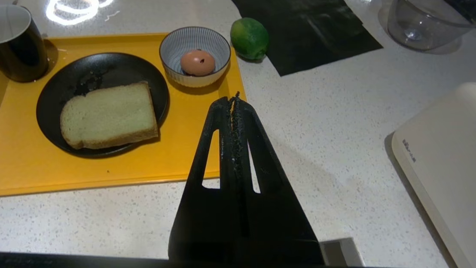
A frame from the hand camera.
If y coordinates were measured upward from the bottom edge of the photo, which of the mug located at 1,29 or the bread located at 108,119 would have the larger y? The mug
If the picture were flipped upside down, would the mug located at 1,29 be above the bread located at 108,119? No
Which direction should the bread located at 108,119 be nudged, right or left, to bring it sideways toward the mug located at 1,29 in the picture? Left
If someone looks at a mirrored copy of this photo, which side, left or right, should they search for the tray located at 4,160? Right
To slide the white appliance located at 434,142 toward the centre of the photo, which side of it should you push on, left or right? Right
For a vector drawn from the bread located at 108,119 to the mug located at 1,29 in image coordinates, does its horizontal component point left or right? Left
